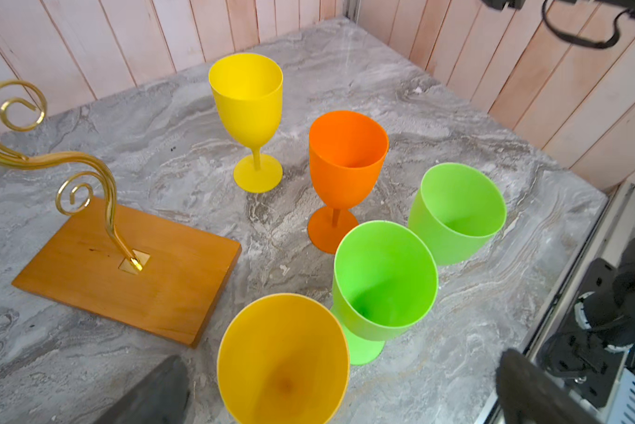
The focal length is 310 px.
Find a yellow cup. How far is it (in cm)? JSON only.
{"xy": [246, 75], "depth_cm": 39.6}
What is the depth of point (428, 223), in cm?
29.0
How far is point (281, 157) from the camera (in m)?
0.520
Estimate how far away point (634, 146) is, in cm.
55.6
